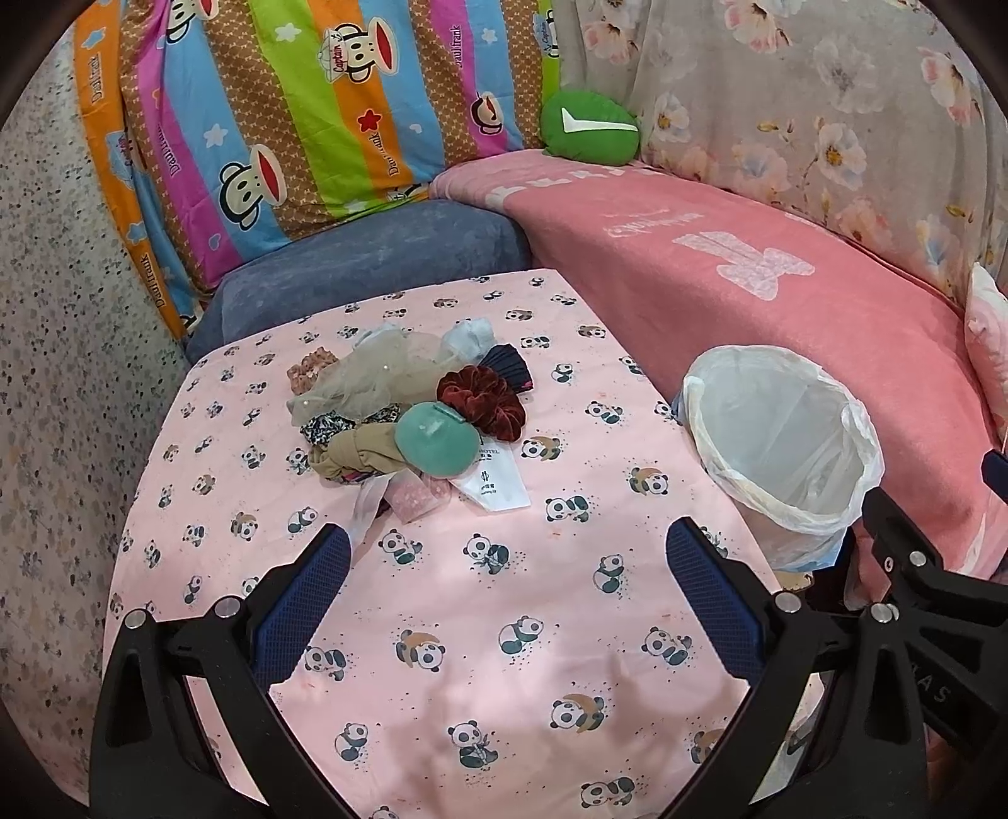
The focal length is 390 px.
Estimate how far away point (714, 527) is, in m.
0.279
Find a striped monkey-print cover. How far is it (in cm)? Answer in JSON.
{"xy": [302, 113], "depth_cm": 65.9}
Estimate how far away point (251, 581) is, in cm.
26.5
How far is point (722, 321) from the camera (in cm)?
49.1
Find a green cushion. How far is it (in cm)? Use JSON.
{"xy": [589, 128], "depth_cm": 105.3}
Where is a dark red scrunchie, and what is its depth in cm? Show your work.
Location: (481, 400)
Endpoints: (449, 373), (521, 427)
Span in pixels = sqrt((521 - 449)^2 + (427 - 373)^2) = 90 px
True span ≈ 8.2 cm
Distance from the camera = focal length * true span / span in pixels = 390 * 8.2 / 90 = 35.5 cm
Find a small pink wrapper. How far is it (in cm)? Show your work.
Location: (415, 497)
Endpoints: (390, 505), (443, 480)
Span in pixels = sqrt((443 - 390)^2 + (505 - 480)^2) = 59 px
True span ≈ 5.0 cm
Distance from the camera = focal length * true span / span in pixels = 390 * 5.0 / 59 = 33.1 cm
